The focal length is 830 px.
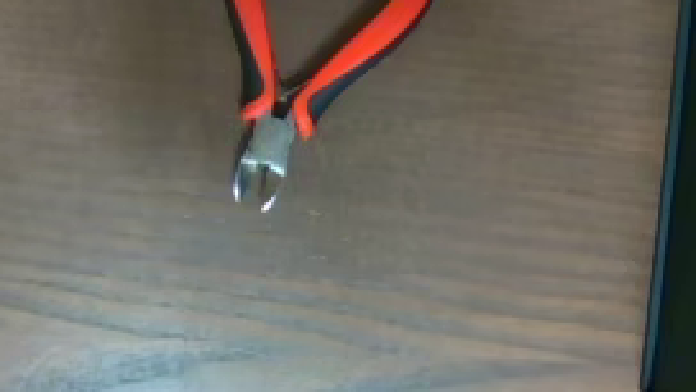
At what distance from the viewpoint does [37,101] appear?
265 millimetres

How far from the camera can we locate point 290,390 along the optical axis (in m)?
0.28

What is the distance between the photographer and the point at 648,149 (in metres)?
0.29

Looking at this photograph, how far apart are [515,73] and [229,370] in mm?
138

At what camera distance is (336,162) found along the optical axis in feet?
0.91

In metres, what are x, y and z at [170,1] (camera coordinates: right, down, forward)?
(-0.059, -0.063, 0.271)

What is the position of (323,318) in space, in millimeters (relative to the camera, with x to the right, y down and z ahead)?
(-9, 41, 277)

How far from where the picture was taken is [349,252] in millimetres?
279

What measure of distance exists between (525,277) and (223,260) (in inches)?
4.02

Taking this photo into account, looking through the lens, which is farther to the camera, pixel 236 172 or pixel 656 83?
pixel 656 83

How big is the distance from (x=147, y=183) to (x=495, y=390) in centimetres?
13.6

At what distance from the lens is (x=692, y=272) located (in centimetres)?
27.2

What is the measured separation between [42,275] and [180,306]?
0.05m

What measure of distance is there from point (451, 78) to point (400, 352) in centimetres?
9.3

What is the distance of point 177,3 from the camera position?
271 mm

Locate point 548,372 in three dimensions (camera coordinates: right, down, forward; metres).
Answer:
(0.068, 0.061, 0.288)

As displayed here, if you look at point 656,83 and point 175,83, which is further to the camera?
point 656,83

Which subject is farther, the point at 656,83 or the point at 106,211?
the point at 656,83

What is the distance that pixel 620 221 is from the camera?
291 mm

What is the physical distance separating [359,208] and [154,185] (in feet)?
0.22

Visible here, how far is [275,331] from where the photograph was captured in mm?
275
